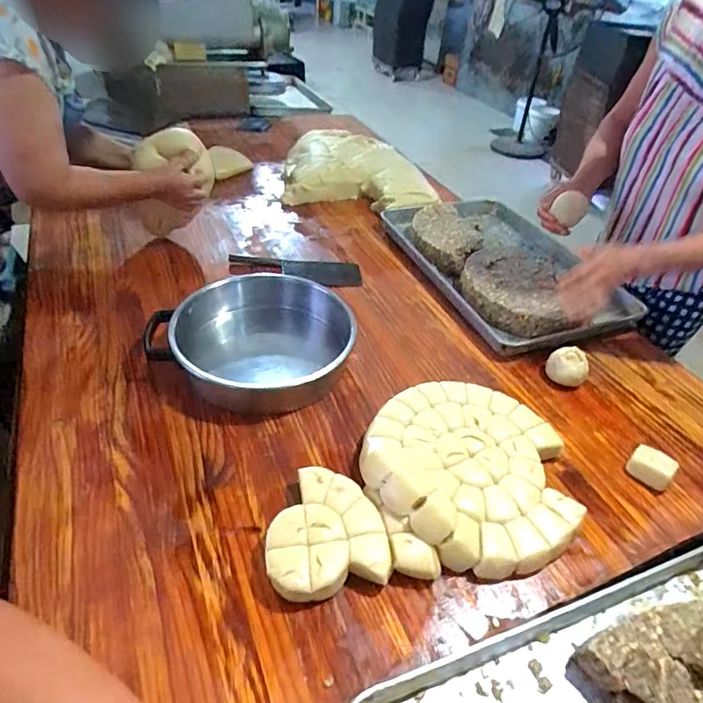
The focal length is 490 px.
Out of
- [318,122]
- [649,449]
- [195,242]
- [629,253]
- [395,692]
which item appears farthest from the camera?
[318,122]

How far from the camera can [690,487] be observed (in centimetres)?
78.5

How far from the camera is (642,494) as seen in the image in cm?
77.3

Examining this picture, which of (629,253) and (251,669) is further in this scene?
(629,253)

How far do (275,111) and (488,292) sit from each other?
1.635 m

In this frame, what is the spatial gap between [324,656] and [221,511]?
23.5cm

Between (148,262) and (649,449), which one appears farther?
(148,262)

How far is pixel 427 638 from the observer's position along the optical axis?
1.945ft

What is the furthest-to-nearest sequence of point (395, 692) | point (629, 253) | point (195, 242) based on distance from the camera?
point (195, 242) → point (629, 253) → point (395, 692)

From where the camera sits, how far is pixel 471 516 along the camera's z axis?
26.73 inches

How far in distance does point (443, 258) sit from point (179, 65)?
133.3cm

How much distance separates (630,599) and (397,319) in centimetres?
63.2

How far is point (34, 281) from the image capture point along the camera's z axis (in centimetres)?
109.7

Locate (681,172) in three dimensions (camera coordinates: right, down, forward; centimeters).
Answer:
(65.8, -35.7, 98.6)

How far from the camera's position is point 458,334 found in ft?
3.385

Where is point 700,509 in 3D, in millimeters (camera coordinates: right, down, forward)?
(534, 242, 758)

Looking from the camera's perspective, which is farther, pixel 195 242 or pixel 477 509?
pixel 195 242

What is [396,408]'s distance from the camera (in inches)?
32.07

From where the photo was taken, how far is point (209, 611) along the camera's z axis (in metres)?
0.597

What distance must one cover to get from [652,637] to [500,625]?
7.00 inches

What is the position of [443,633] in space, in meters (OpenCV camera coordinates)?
(0.111, 0.342, 0.599)

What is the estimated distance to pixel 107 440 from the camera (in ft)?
2.565

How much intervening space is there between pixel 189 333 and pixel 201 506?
352 mm
